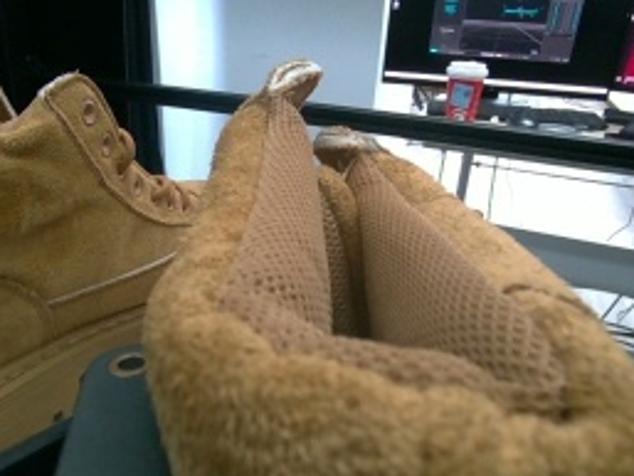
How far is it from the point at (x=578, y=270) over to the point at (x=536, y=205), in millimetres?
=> Around 265 millimetres.
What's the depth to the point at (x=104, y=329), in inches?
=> That's 9.9 inches.
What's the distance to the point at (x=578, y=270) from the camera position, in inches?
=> Somewhere near 63.6 inches.
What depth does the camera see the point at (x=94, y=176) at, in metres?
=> Maybe 0.206 metres.
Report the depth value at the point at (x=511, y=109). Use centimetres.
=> About 142.0 centimetres.
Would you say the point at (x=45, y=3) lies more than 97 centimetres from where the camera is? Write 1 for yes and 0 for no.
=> 1
